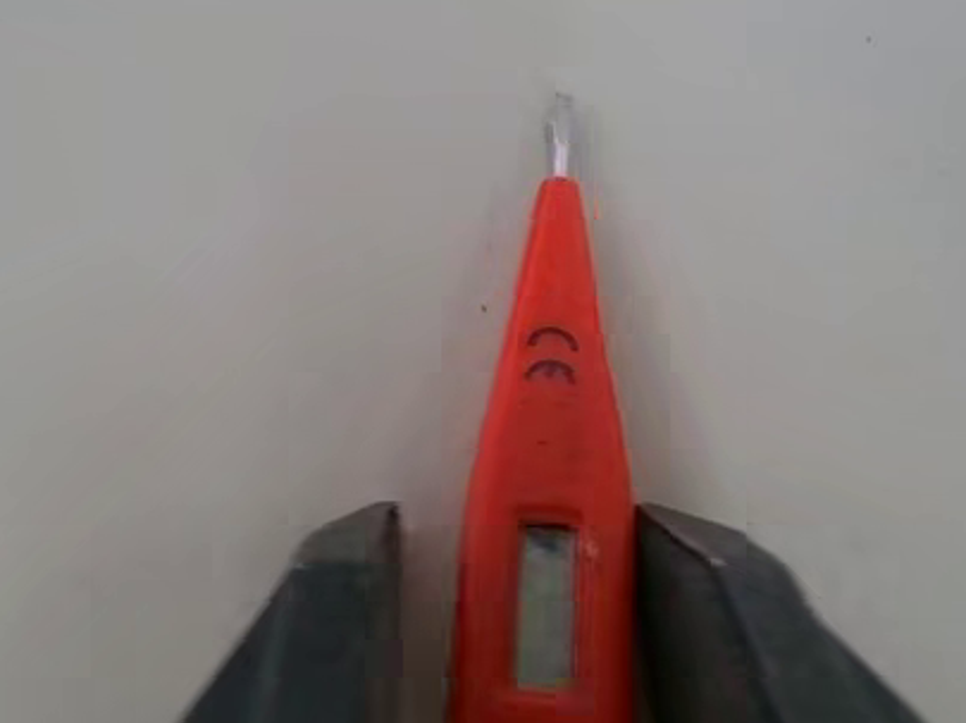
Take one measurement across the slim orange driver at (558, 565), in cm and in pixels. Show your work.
Actual size: about 1.7 cm
Edge pixels: (462, 560), (631, 570)
Size in the image = sqrt((631 - 462)^2 + (570 - 560)^2) = 169 px
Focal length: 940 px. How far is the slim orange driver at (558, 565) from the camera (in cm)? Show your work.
Distance = focal length * actual size / size in the image = 940 * 1.7 / 169 = 9.5 cm
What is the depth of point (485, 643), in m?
0.087
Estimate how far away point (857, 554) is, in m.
0.098
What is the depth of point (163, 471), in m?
0.103
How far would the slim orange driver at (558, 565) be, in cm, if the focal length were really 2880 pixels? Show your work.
Distance = focal length * actual size / size in the image = 2880 * 1.7 / 169 = 29.0 cm
